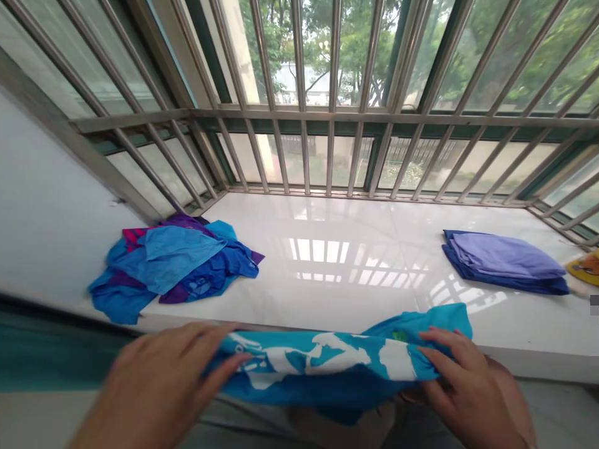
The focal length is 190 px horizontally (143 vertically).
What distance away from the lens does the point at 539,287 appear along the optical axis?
0.44 m

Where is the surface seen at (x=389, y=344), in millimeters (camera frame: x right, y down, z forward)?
(139, 242, 288)

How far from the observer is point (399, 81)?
49.6 centimetres

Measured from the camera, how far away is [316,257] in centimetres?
148.9

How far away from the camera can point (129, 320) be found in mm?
568

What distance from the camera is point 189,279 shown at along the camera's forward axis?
54.0 cm

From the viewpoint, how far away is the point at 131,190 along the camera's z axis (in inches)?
23.69

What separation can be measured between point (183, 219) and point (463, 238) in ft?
3.19

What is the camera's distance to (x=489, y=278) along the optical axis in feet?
1.52

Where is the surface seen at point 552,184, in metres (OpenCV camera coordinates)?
(1.081, -0.224, 0.672)

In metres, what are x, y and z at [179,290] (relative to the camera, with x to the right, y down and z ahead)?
(-0.289, 0.216, 0.537)

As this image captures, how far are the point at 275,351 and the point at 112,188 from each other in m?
0.64

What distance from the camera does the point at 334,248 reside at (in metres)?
1.32

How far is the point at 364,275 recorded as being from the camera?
188.5 cm

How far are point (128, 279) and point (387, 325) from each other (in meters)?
0.64
